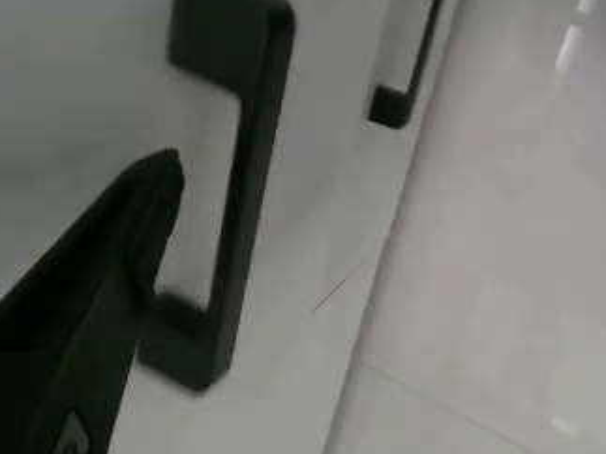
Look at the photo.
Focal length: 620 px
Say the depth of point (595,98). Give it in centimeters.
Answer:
about 45.3 cm
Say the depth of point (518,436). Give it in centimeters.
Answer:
about 60.8 cm
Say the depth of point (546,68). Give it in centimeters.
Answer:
about 46.1 cm
